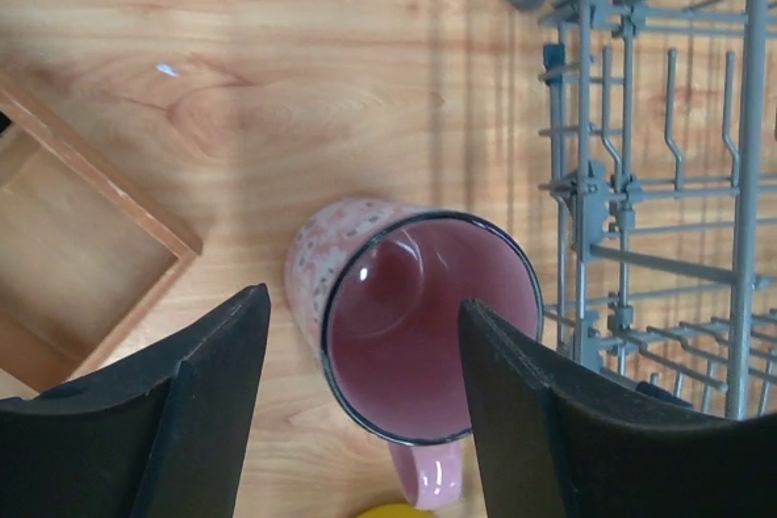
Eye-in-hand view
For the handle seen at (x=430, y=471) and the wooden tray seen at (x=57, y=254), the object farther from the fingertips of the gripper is the wooden tray.
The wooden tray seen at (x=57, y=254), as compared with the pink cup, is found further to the left in the image.
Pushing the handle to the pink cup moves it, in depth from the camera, farther
